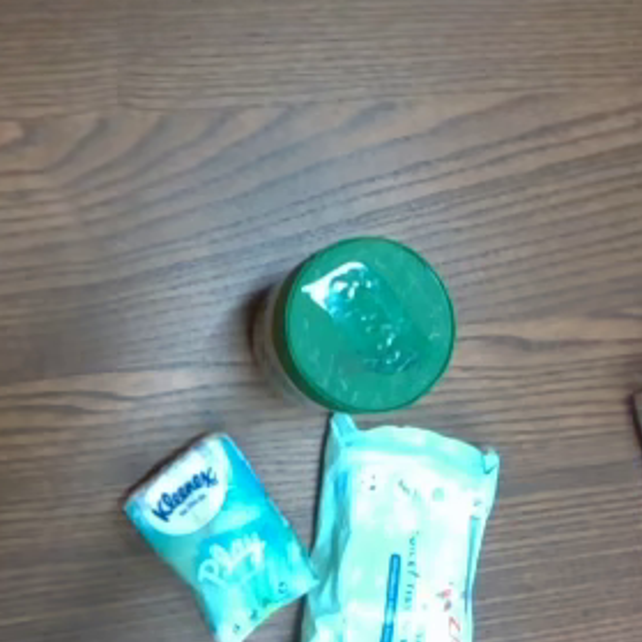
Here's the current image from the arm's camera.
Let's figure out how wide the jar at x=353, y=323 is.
A grasp on the jar at x=353, y=323 requires a jaw opening of about 0.069 meters.

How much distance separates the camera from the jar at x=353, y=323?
The depth of the jar at x=353, y=323 is 0.270 meters.

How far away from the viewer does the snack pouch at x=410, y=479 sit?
The z-distance from the camera to the snack pouch at x=410, y=479 is 0.324 meters.

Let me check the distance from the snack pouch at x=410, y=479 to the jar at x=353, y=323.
The vector from the snack pouch at x=410, y=479 to the jar at x=353, y=323 has a length of 0.097 meters.

